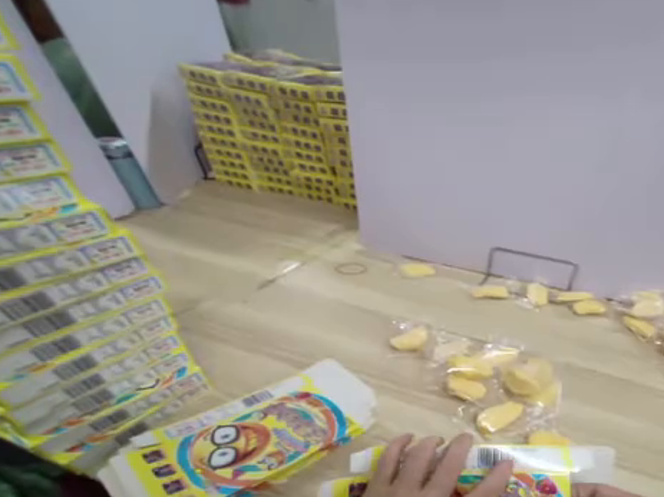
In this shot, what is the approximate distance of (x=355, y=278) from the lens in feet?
2.553

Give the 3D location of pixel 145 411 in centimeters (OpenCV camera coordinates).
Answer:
(-18.7, 22.4, 51.7)

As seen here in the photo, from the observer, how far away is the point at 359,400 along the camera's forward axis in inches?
18.81

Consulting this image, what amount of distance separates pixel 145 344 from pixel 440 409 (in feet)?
0.999

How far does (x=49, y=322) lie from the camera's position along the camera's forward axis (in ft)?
1.467

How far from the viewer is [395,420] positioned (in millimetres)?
467

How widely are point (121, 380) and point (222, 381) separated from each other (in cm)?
11.1

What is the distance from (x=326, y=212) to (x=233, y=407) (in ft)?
2.109

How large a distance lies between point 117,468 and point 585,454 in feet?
1.352

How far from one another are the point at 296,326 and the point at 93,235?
0.307 m

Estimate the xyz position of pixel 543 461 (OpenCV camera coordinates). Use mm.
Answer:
(148, 210, 278)

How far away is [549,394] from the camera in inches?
17.63

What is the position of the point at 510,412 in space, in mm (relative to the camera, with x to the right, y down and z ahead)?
(184, 234, 435)

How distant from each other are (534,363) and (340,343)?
267 mm

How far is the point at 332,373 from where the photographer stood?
53.1cm

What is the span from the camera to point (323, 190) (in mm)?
1085

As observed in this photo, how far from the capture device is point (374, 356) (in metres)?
0.585

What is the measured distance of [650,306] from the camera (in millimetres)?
557
